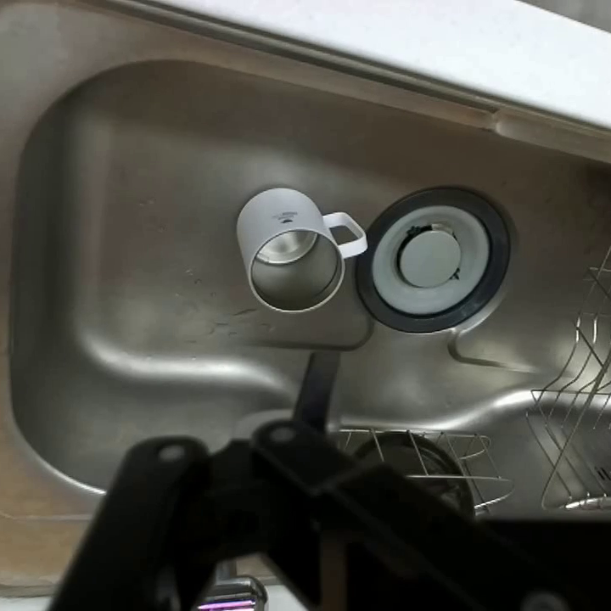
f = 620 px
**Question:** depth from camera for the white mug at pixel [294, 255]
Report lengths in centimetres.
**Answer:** roughly 63.5 cm

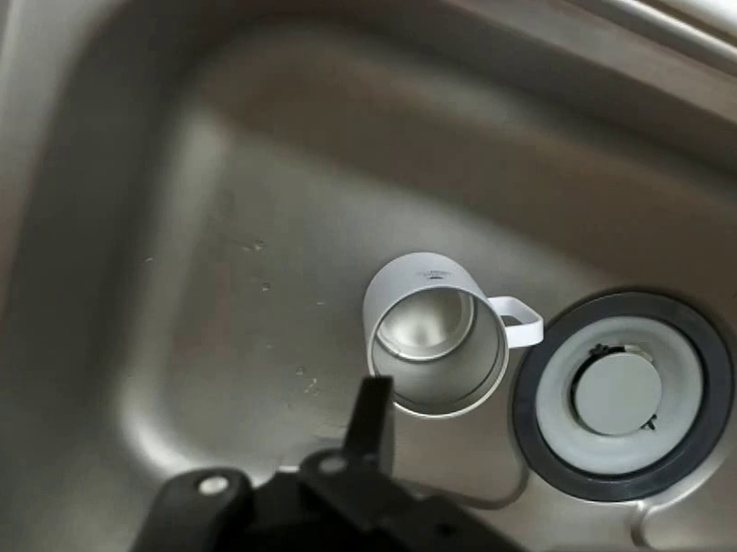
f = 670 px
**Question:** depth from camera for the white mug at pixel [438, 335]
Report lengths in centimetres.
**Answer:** roughly 49.1 cm

